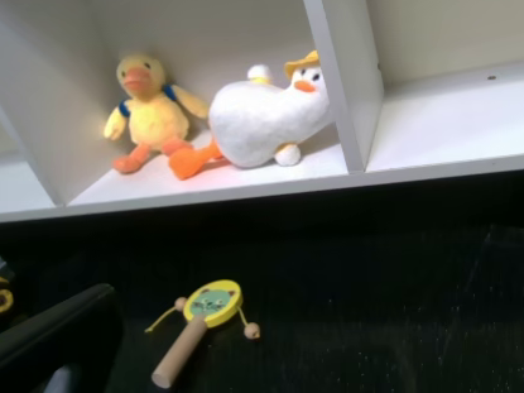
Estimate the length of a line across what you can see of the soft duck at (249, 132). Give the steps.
Physical size ≈ 7.3 cm
Endpoints: (237, 82), (257, 164)
Size in pixels = √((257 − 237)² + (164 − 82)²) = 84 px
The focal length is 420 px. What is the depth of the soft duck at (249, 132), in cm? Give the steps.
Depth = focal length × physical size / size in pixels = 420 × 7.3 / 84 = 36.5 cm
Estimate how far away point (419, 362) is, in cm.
26.6
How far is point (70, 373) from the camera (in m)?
0.079
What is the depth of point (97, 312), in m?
0.084
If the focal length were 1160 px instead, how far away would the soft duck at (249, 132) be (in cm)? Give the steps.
Depth = focal length × physical size / size in pixels = 1160 × 7.3 / 84 = 100.8 cm
